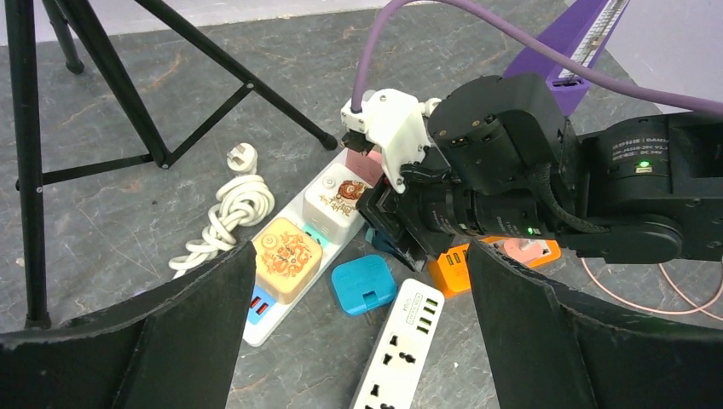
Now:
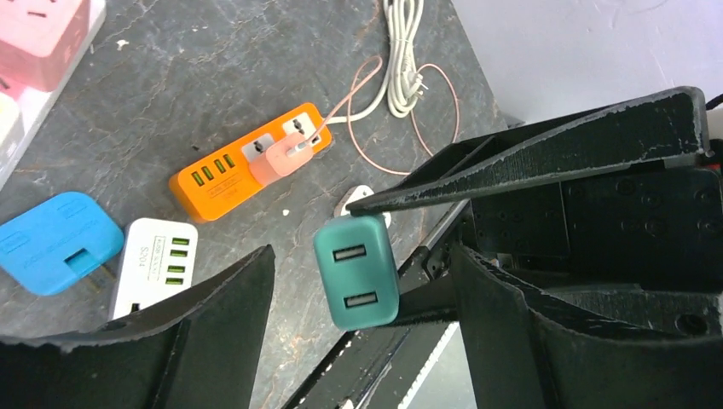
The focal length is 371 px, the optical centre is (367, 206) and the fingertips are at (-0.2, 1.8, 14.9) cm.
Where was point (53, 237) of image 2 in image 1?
[361, 278]
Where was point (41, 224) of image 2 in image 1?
[357, 269]
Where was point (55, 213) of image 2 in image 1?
[365, 265]
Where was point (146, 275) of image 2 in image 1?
[405, 318]
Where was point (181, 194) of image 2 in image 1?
[437, 273]
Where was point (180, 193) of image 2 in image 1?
[436, 272]
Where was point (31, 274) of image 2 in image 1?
[346, 298]
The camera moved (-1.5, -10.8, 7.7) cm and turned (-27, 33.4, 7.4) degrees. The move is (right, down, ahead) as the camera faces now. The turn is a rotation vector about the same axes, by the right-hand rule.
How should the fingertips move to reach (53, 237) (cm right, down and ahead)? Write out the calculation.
Same point in image 1: (361, 278)
Lens distortion: small
Corrected for the turn = (361, 278) rotated by (27, -33.4, -7.4) degrees = (106, 108)
Shift in y = 108 − 237 = -129 px
Pixels from centre = 108 − 206 = -98 px
Depth = (focal length × move down − pixels from centre × move ahead) / shift = (371 × (-10.8) − (-98) × 7.7) / (-129) = (-4006.8 − (-754.6)) / (-129) = -3252.2 / (-129) = 25.2 cm
Right of the camera ≈ -21.7 cm
Down from the camera ≈ 2.2 cm
Offset = (right, down, depth) − fingertips = (-21.7, 2.2, 25.2) − (-0.2, 1.8, 14.9) = (-21.5, 0.4, 10.3) cm
Between the fingers? no
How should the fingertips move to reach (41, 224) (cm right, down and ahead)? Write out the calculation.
Same point in image 1: (357, 269)
Lens distortion: small
Corrected for the turn = (357, 269) rotated by (27, -33.4, -7.4) degrees = (96, 97)
Shift in y = 97 − 224 = -127 px
Pixels from centre = 97 − 206 = -109 px
Depth = (focal length × move down − pixels from centre × move ahead) / shift = (371 × (-10.8) − (-109) × 7.7) / (-127) = (-4006.8 − (-839.3)) / (-127) = -3167.5 / (-127) = 24.9 cm
Right of the camera ≈ -22.2 cm
Down from the camera ≈ 1.3 cm
Offset = (right, down, depth) − fingertips = (-22.2, 1.3, 24.9) − (-0.2, 1.8, 14.9) = (-22.0, -0.5, 10.0) cm
Between the fingers? no
